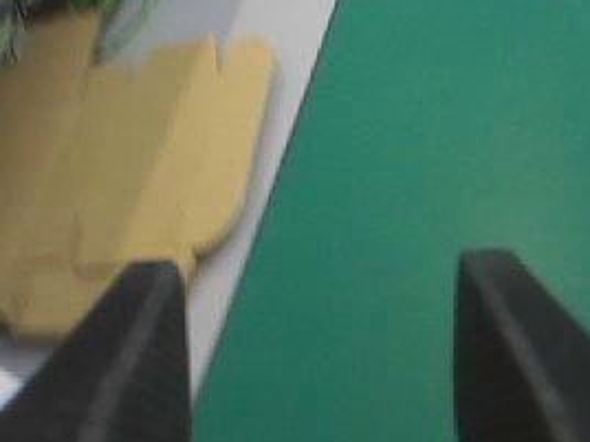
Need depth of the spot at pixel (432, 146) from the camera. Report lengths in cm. 49.4cm.
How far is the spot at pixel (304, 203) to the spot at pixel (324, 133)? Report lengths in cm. 4.1cm.
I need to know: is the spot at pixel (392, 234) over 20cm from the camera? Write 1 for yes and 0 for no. 1
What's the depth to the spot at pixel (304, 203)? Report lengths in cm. 50.9cm.
